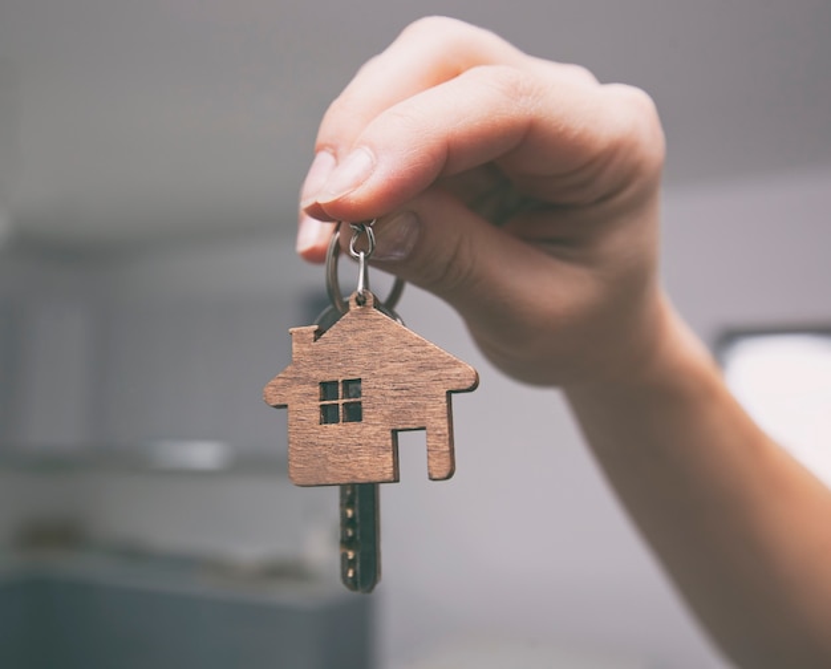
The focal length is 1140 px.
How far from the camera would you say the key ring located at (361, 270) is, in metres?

around 0.246 m

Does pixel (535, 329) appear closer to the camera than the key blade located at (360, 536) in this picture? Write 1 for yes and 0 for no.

0

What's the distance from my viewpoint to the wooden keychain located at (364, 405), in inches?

around 9.2 in

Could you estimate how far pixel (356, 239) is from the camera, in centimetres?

around 24.8 cm

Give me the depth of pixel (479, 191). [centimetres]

around 31.4 cm

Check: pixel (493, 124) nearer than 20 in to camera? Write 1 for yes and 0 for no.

1

